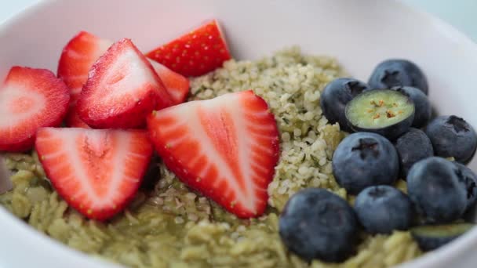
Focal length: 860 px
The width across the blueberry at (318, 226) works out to 1.5 cm.
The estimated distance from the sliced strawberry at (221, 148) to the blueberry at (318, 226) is 3.3 cm.
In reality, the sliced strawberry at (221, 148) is 2.8 cm wide.
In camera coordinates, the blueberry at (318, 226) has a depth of 16.3 cm.
